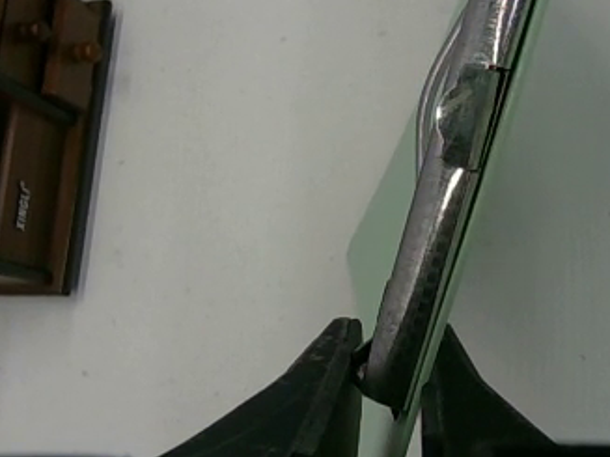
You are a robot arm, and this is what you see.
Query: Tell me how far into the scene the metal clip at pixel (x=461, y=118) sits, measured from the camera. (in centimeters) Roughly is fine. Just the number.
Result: 9
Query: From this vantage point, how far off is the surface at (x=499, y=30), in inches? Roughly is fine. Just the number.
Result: 4
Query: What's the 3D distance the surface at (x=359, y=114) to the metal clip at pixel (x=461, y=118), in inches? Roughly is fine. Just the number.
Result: 13
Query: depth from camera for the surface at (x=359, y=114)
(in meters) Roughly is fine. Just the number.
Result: 0.43
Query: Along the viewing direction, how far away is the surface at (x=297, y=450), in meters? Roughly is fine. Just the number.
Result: 0.08
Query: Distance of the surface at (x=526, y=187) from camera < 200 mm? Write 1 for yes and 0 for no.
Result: 0
